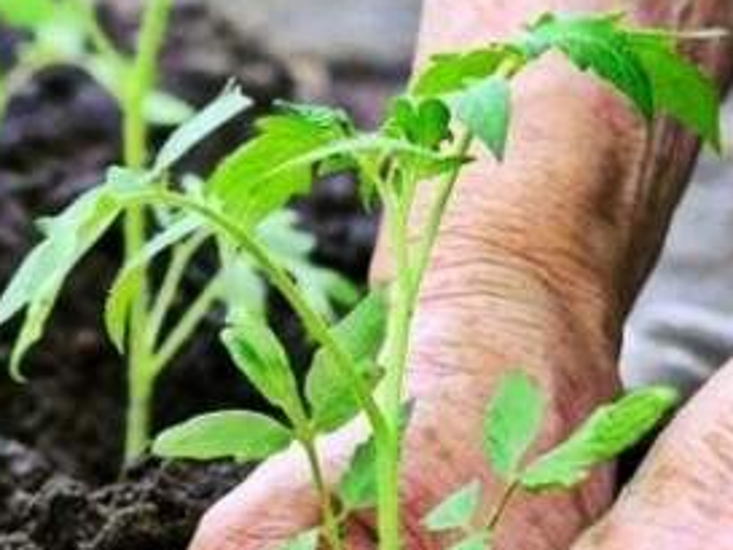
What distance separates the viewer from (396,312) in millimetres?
1454

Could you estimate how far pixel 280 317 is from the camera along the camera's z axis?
250 cm

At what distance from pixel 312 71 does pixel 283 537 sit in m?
2.10

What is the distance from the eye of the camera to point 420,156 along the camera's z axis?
1.36m

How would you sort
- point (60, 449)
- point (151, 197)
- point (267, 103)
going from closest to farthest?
point (151, 197) < point (60, 449) < point (267, 103)

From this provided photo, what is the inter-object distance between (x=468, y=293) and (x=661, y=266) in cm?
139

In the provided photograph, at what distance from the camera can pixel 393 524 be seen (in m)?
1.43

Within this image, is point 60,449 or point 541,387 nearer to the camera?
point 541,387

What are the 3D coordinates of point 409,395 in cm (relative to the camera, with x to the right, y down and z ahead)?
(3, 9, 167)

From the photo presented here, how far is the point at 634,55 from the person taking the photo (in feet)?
4.63

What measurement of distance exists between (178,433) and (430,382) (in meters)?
0.27

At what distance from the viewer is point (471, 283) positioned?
178 centimetres

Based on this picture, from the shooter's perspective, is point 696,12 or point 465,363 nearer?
point 465,363

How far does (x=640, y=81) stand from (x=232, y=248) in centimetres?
39

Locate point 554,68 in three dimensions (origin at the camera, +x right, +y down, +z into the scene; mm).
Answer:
(153, -168, 1909)

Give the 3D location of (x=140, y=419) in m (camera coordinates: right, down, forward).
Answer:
(-0.22, 0.14, 2.23)

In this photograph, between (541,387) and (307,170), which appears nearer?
(307,170)

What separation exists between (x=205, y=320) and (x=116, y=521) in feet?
2.75

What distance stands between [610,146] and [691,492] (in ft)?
1.52

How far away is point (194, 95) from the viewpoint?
3.07 metres

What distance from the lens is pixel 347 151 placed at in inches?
53.7

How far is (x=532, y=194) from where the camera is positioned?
6.10ft

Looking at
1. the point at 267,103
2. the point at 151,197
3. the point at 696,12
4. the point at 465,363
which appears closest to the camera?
the point at 151,197
